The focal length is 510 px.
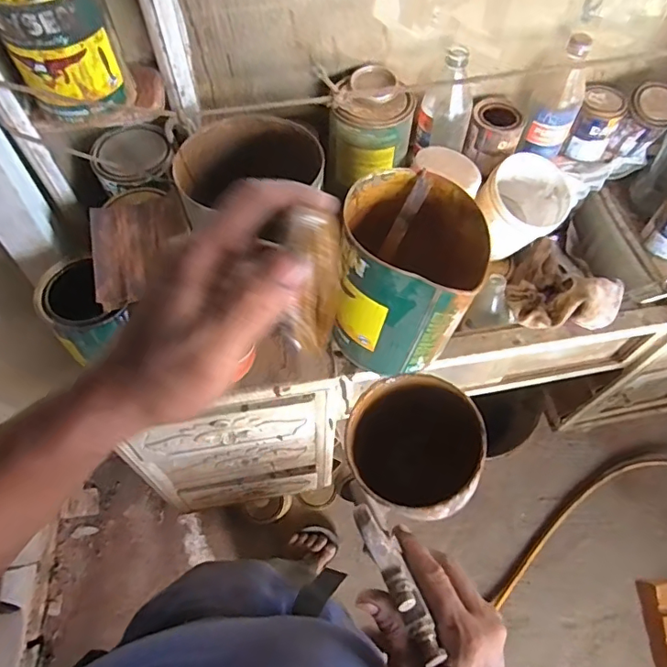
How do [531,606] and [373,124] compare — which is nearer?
[373,124]

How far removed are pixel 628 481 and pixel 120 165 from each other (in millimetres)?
1394

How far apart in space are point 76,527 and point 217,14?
1.26 meters

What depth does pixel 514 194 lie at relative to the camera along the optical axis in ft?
2.62

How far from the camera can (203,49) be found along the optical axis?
0.59 metres

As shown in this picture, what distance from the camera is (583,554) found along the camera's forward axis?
4.287 ft

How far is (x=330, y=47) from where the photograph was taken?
619 millimetres

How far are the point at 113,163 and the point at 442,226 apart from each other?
0.40m

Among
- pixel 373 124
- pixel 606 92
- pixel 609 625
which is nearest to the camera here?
pixel 373 124

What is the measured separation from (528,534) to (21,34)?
4.629ft

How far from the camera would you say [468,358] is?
0.71 metres

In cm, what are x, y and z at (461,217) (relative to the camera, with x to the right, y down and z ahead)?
(14.9, -13.5, 59.9)

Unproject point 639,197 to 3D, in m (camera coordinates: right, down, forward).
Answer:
(0.477, -0.212, 0.802)

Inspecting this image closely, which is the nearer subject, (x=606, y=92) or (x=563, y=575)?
(x=606, y=92)

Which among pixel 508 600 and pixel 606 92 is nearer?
pixel 606 92

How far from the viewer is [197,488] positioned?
0.93 meters

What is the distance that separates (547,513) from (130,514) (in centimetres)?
108.4

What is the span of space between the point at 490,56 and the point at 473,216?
0.41 metres

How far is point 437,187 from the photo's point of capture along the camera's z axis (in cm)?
59.6

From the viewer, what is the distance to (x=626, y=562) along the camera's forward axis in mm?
1292

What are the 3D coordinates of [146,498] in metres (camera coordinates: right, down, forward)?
(-0.486, 0.429, 1.336)

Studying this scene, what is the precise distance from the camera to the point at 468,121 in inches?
27.35

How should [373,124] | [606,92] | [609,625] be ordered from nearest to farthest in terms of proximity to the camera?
[373,124], [606,92], [609,625]
